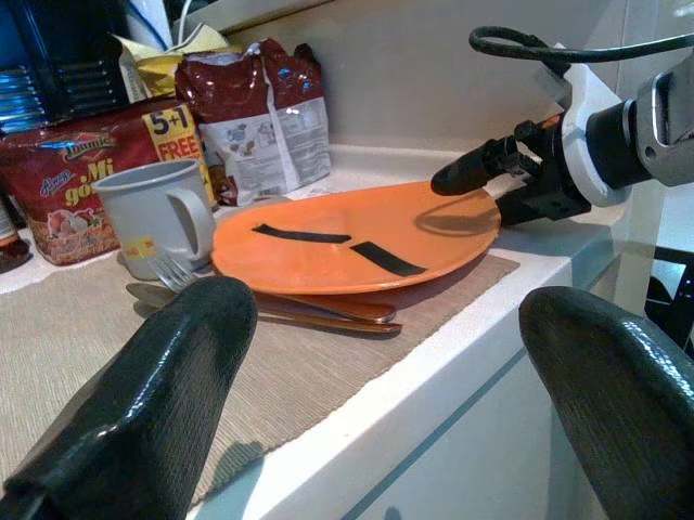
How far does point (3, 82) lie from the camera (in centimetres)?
51.2

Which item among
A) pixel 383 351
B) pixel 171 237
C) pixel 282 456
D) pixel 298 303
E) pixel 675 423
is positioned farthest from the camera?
pixel 171 237

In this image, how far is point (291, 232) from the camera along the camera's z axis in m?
0.378

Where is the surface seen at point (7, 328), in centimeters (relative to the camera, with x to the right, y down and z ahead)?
(-24.8, 4.8, 31.6)

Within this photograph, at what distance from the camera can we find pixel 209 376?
0.077 m

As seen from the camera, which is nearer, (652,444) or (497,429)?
(652,444)

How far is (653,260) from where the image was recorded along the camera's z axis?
430mm

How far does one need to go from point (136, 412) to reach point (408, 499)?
0.753 feet

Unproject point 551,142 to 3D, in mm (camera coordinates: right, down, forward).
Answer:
(120, -71, 261)

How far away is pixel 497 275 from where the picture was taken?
277 millimetres

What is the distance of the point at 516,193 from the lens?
30.5cm

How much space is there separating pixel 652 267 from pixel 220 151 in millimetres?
467

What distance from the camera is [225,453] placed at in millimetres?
180

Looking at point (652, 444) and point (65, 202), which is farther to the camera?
point (65, 202)

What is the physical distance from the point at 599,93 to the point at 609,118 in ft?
0.112

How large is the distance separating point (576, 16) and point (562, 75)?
0.083 meters

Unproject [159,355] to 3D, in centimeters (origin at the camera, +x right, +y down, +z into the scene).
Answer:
(-2.8, 1.4, 6.5)

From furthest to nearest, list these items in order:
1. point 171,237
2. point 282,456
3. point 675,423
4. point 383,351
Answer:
1. point 171,237
2. point 383,351
3. point 282,456
4. point 675,423

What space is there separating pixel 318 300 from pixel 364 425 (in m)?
0.099

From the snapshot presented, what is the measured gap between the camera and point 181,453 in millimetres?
68

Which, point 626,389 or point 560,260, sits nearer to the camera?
point 626,389

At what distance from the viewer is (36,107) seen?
0.537 m

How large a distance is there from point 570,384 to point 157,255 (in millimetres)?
325
